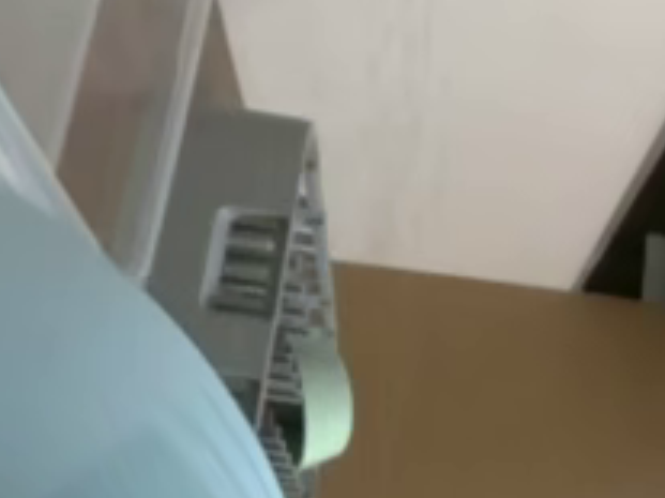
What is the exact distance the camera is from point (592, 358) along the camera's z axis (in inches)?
47.89

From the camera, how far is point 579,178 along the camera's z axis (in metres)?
1.000

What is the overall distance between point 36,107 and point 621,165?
740 millimetres

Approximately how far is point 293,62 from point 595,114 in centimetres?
25.3

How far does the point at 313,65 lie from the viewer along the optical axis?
85.8cm

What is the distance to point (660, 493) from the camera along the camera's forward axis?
1.154 metres

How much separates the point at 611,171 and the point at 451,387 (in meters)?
0.348

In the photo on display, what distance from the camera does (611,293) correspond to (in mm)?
1249

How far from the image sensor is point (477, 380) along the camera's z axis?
1.213 meters

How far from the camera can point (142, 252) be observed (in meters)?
0.295

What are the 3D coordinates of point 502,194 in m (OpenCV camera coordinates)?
(0.167, -0.052, 1.047)

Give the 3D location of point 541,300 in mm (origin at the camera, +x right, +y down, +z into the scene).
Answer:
(247, 63, 1247)

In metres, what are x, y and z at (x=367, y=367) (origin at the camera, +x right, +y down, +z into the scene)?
(0.041, 0.141, 1.226)

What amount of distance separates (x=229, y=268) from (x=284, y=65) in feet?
1.048

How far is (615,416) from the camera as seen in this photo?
118.9 centimetres

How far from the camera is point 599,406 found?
1.194 meters

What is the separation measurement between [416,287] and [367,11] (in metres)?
0.538

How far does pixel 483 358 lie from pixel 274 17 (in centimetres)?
56.5
